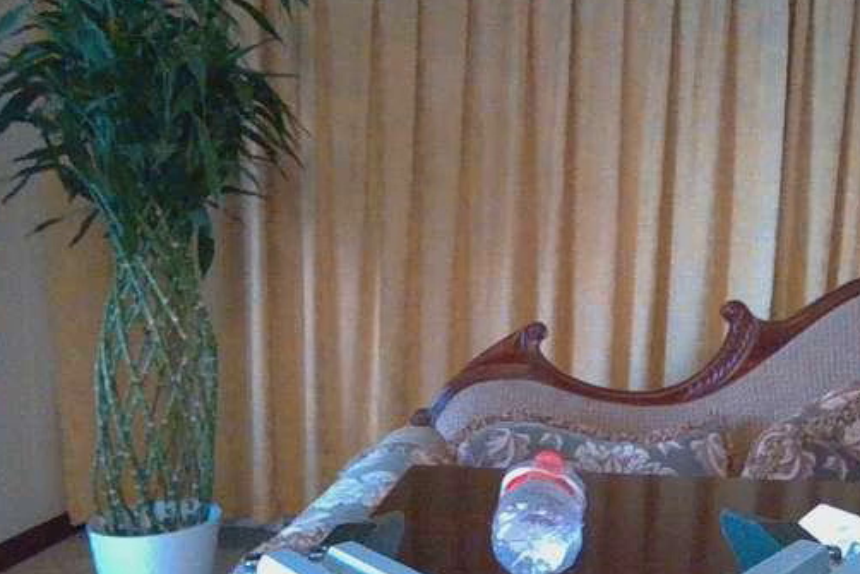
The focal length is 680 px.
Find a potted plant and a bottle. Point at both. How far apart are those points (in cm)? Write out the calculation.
Potted plant: at (153, 292), depth ≈ 177.1 cm
Bottle: at (537, 518), depth ≈ 46.4 cm
Difference across the image ≈ 104.3 cm
Depth difference = 177.1 - 46.4 = 130.7 cm
Total distance = √(difference across the image² + depth difference²) = √(104.3² + 130.7²) = 167.2 cm
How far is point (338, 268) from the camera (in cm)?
246.1
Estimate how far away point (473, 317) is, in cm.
246.9
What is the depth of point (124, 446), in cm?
181.2
